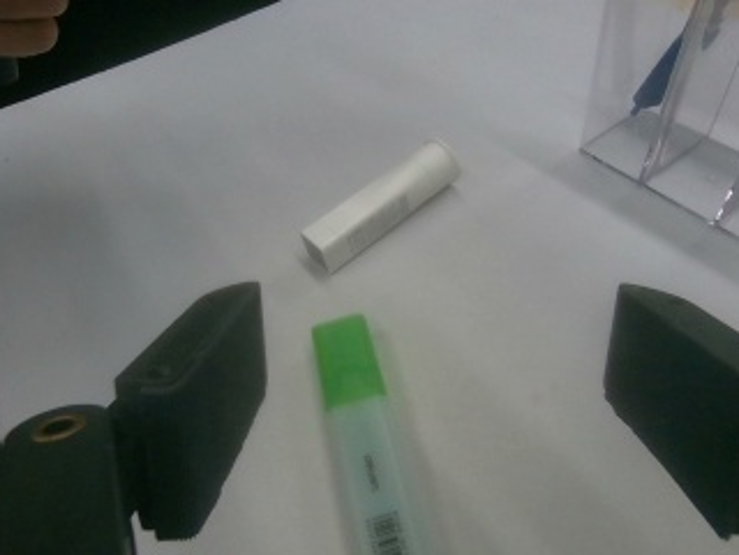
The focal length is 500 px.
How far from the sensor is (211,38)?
44.2cm

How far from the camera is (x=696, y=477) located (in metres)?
0.08

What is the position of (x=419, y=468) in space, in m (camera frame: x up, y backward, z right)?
(-0.070, -0.184, 0.018)

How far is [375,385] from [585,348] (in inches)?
3.48

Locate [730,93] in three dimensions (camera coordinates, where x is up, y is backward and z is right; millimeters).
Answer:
(73, -191, 143)

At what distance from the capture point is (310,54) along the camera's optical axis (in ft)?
1.31

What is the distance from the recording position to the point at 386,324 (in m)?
0.23

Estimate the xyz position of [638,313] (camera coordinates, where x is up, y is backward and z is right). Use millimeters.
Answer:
(-6, -88, 48)

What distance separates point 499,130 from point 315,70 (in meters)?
0.16

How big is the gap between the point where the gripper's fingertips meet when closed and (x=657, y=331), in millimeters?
46

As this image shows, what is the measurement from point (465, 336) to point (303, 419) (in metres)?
0.08

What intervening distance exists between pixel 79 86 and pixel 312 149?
0.23m

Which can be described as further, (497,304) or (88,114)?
(88,114)

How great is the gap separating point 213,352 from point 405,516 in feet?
0.36

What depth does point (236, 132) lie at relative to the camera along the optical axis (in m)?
0.34

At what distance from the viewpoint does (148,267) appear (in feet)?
0.89

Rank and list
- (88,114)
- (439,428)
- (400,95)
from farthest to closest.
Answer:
(88,114) > (400,95) > (439,428)

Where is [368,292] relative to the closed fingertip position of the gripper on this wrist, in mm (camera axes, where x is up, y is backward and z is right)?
(-1, -127, -14)

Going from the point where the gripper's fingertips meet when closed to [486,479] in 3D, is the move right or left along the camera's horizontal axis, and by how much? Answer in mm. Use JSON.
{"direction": "right", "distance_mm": 28}

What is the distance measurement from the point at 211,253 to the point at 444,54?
230 mm

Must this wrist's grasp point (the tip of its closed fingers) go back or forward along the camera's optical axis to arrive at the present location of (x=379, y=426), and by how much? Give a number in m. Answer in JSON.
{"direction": "forward", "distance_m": 0.068}

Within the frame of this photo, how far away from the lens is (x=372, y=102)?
34.2 cm

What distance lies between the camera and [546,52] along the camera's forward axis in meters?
0.35

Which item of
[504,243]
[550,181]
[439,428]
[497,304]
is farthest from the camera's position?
[550,181]

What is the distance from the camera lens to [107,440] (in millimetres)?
62

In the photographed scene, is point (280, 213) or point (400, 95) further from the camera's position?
point (400, 95)

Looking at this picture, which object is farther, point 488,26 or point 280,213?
point 488,26
